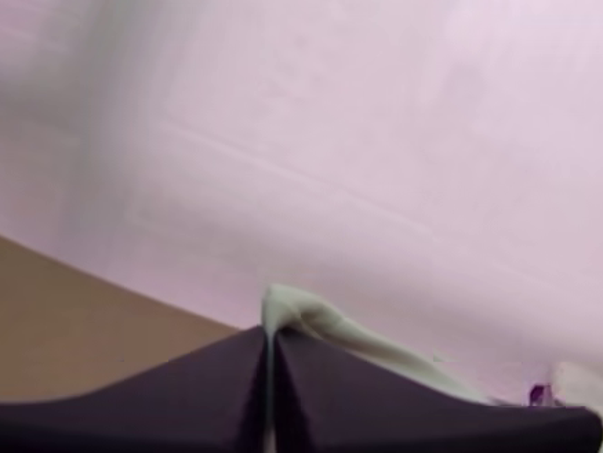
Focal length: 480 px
Q1. Would you say pixel (327, 270) is behind pixel (316, 78), depth-wise, from the camera's view?
A1. yes

Q2. Compute the depth of pixel (347, 53) in camera coordinates. Use a full sentence.
A2. From the viewpoint of this photo, pixel (347, 53) is 53.7cm away.

Q3. How much distance separates the camera from pixel (493, 140)? Use a full sentence.
A3. Seen from the camera, pixel (493, 140) lies at a depth of 61.2cm.

